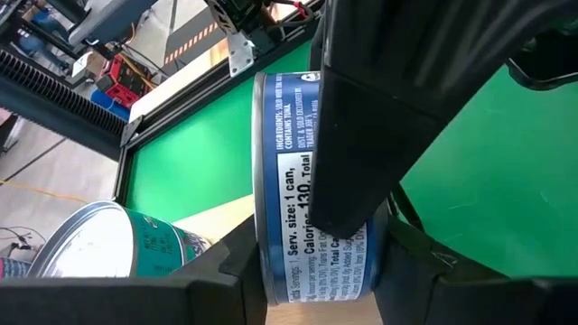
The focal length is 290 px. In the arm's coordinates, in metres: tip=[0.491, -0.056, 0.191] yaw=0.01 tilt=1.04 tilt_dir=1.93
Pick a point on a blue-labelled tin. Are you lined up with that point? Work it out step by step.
Blue-labelled tin: at (320, 267)
Spot straight below the gripper: (318, 216)
Offset right in the picture ≈ 0.008 m
Offset up in the picture ≈ -0.025 m
Picture right, in the arm's axes = (cos(yaw), sin(yaw)) = (cos(0.01), sin(0.01)) = (1.000, 0.010)
Picture up, in the arm's axes = (-sin(yaw), cos(yaw)) = (-0.010, 1.000)
Move = offset right · picture right + offset up · picture up = 0.008 · (1.000, 0.010) + (-0.025) · (-0.010, 1.000) = (0.008, -0.025) m
Target = tip + move = (0.491, -0.056) + (0.008, -0.025) = (0.499, -0.081) m
Length of the move = √(0.008² + (-0.025)²) = 0.026 m
Lined up (within 0.02 m)? 0.026 ≥ 0.02, so no
